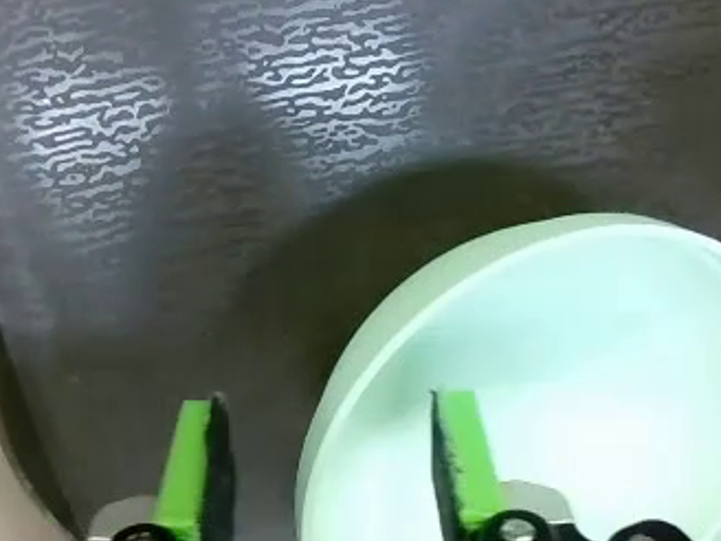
The spot at <139, 49> — depth, in cm? Round it. 16 cm, roughly.
how far away is the spot at <245, 144> from the camera in this shot
Use cm. Round it. The depth is 17 cm.
the camera and the spot at <238, 282> less than 7.3 cm apart? No
Is the spot at <486, 150> less than 39 cm from the camera? Yes
Could you work out the distance between the spot at <530, 304> and the spot at <121, 29>, in cm? Round it. 10 cm or so.
Report the depth value at the spot at <121, 29>. Use cm. Round it. I'd estimate 16 cm.
